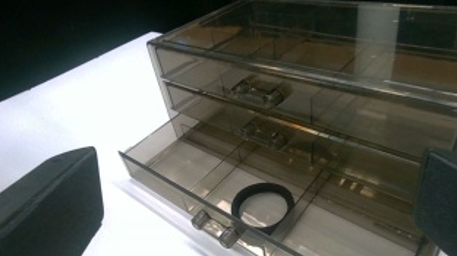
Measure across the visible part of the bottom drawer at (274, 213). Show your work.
Real span: about 6.9 cm
Edge pixels: (254, 253), (302, 161)
Apparent span = sqrt((302 - 254)^2 + (253 - 161)^2) = 104 px
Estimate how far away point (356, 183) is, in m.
0.193
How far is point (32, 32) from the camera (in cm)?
96.0
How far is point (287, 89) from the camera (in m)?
0.191
